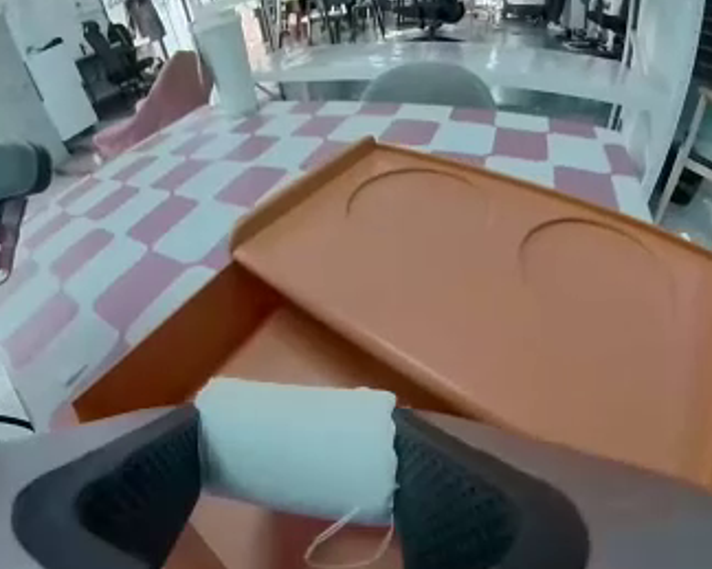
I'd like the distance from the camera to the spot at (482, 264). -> 6.2 inches
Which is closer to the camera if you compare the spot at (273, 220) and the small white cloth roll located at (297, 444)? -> the small white cloth roll located at (297, 444)
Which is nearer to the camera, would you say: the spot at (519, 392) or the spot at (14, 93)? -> the spot at (519, 392)
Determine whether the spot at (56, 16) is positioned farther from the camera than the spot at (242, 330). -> yes
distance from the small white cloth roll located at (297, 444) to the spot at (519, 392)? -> 3.2 inches
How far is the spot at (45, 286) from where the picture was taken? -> 10.6 inches
